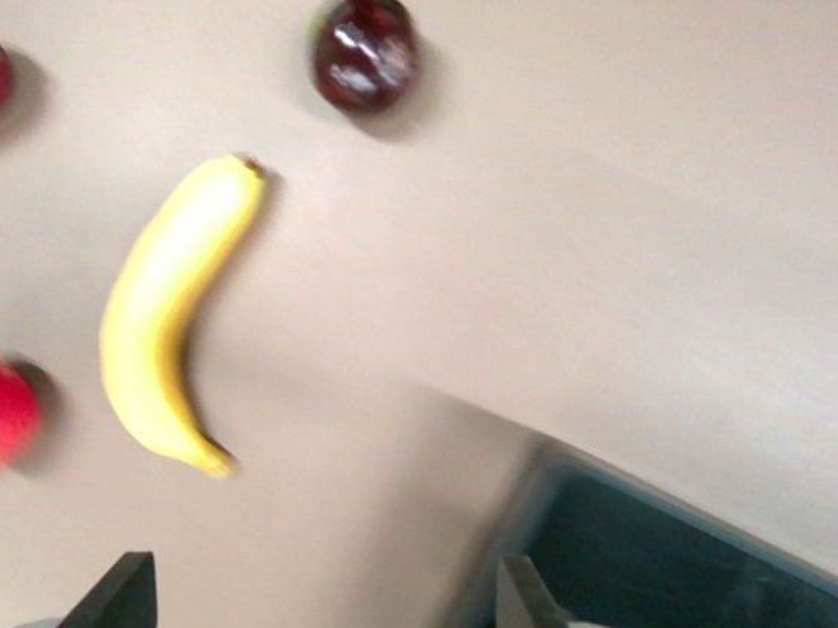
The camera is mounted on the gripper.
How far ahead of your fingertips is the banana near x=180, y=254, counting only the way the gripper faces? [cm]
approx. 17.4 cm

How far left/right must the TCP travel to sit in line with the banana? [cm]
left: 9.3 cm

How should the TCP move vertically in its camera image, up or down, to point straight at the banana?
up

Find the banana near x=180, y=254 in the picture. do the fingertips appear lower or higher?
lower

